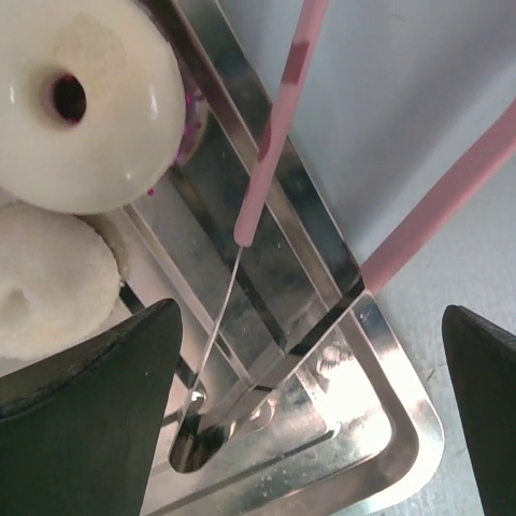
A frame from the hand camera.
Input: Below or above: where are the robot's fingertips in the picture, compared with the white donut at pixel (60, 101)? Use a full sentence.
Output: In the picture, the robot's fingertips are below the white donut at pixel (60, 101).
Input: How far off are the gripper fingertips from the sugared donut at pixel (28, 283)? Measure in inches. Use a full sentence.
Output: The Euclidean distance from the gripper fingertips to the sugared donut at pixel (28, 283) is 3.7 in.
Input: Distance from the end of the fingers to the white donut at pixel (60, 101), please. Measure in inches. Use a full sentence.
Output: The distance separating the white donut at pixel (60, 101) from the fingertips is 4.0 in.
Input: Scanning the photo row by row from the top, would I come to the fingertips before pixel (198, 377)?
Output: Yes.
